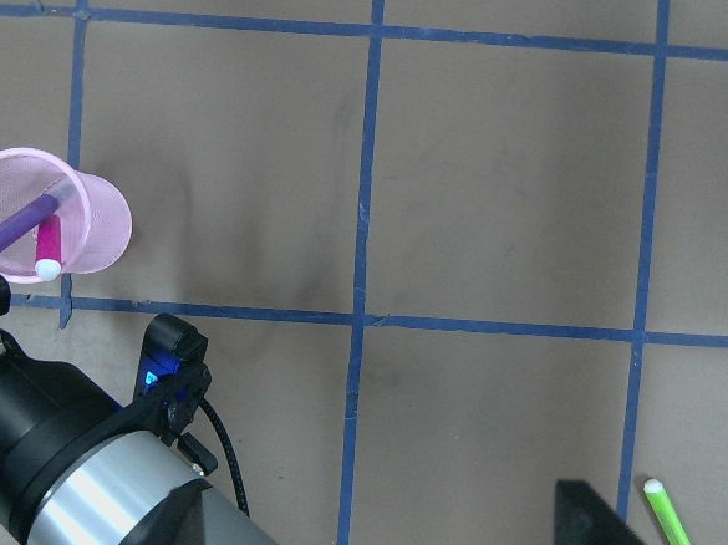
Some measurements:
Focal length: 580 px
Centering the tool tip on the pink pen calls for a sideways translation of two hundred eight millimetres left.
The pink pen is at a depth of three hundred ninety-nine millimetres.
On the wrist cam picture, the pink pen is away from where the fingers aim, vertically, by sixty-nine millimetres up.
